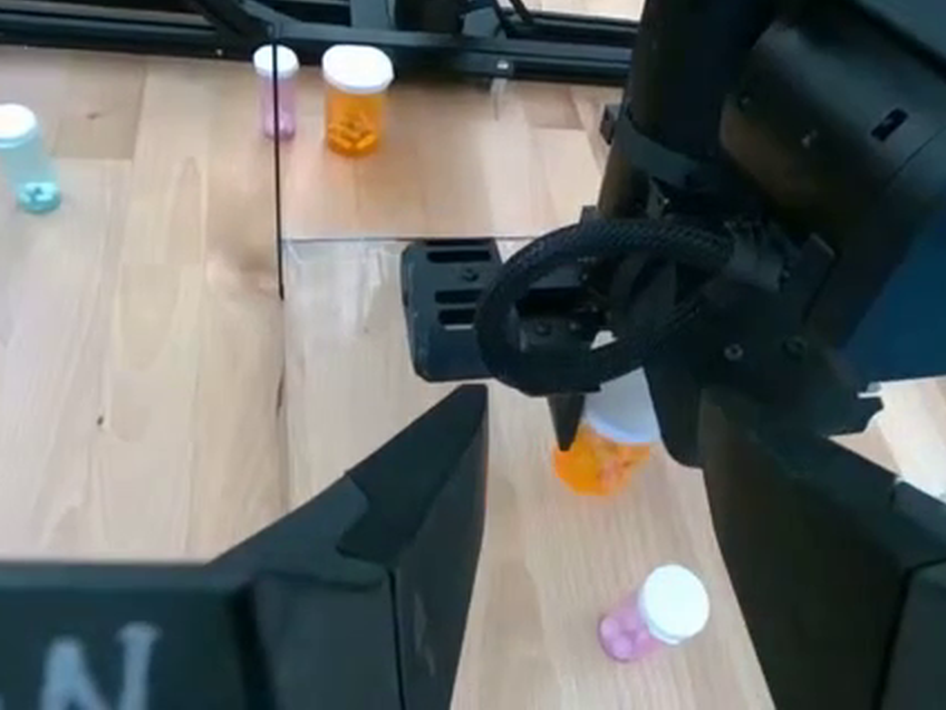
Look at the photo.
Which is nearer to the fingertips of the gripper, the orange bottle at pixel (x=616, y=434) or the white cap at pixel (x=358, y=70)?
orange bottle
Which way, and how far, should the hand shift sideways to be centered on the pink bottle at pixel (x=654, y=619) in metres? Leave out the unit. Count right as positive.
0.039
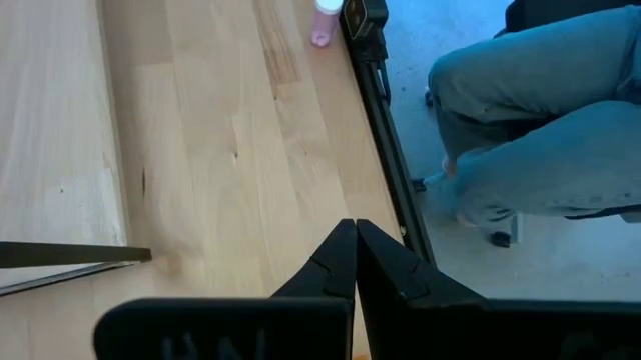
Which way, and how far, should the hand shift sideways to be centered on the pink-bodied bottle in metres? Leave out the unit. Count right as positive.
-0.003
